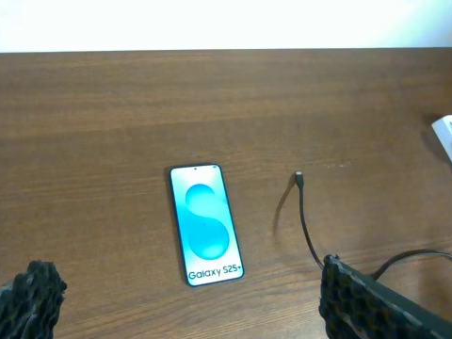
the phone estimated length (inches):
6.1
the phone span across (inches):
2.9
